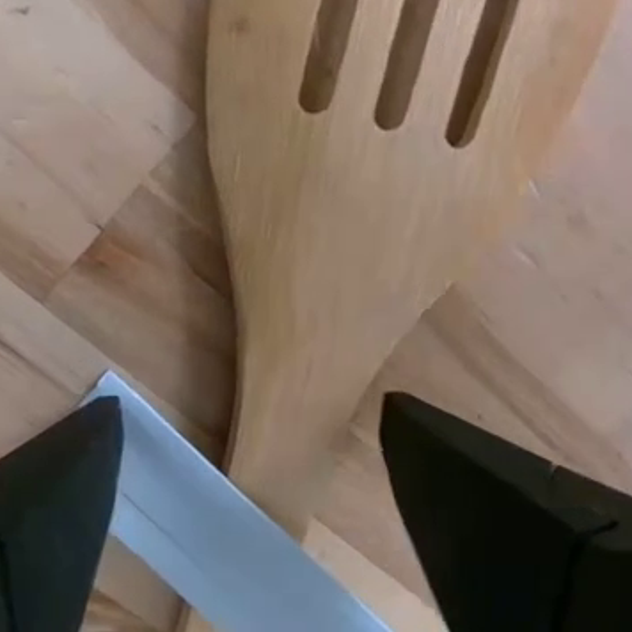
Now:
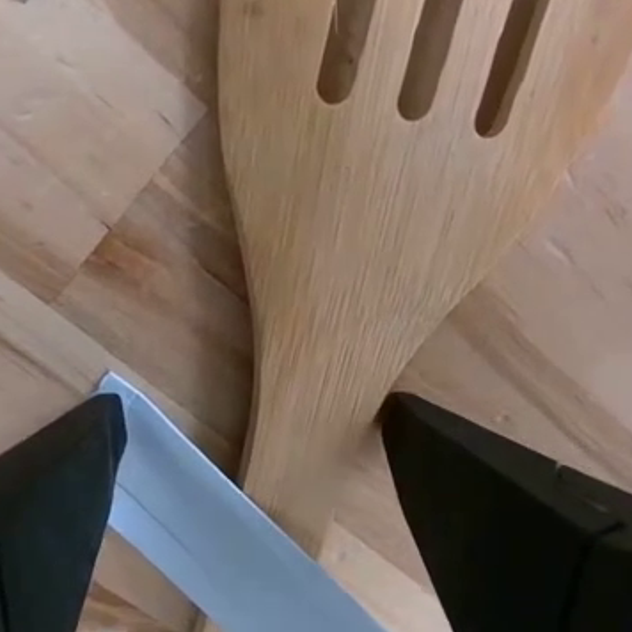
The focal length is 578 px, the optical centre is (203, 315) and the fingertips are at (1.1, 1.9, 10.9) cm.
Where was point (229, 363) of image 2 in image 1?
[212, 360]
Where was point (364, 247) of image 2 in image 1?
[344, 250]
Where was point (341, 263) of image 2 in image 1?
[320, 265]
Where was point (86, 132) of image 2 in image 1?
[79, 137]
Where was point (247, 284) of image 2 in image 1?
[232, 284]
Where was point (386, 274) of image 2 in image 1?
[364, 276]
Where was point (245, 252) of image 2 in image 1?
[230, 254]
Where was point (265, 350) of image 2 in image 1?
[248, 347]
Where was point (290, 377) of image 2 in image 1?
[272, 374]
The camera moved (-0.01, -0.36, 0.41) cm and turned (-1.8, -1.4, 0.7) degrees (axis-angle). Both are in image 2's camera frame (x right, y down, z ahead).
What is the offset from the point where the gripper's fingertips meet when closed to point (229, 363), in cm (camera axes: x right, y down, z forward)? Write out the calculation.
Same point in image 1: (212, 360)
Lens distortion: small, but the shift is too small to rely on once the turn is undone
Estimated depth: about 10.5 cm
Right of the camera = (x - centre x) * depth / focal length = (229 - 203) * 10.5 / 578 = 0.5 cm
Down from the camera = (y - centre y) * depth / focal length = (363 - 315) * 10.5 / 578 = 0.9 cm
From the fingertips = (right, down, depth) - fingertips = (0.5, 0.9, 10.5) - (1.1, 1.9, 10.9) = (-0.6, -1.0, -0.4) cm
If I closed now, would that point be between the fingertips? maybe
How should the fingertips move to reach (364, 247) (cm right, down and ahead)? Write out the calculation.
Same point in image 1: (344, 250)
Lens distortion: small
Corrected for the turn = (344, 250) rotated by (1.8, 1.4, -0.7) degrees = (359, 229)
Disparity in y = 229 - 247 = -18 px
Pixels from centre = 229 - 315 = -86 px
Depth = (focal length * move down - pixels from centre * move ahead) / disparity = (578 * (-0.36) - (-86) * 0.41) / (-18) = (-208.08 - (-35.26)) / (-18) = -172.82 / (-18) = 9.6 cm
Right of the camera = (x - centre x) * depth / focal length = (364 - 203) * 9.6 / 578 = 2.7 cm
Down from the camera = (y - centre y) * depth / focal length = (247 - 315) * 9.6 / 578 = -1.1 cm
From the fingertips = (right, down, depth) - fingertips = (2.7, -1.1, 9.6) - (1.1, 1.9, 10.9) = (1.6, -3.0, -1.3) cm
If I closed now, would that point be between the fingertips? no
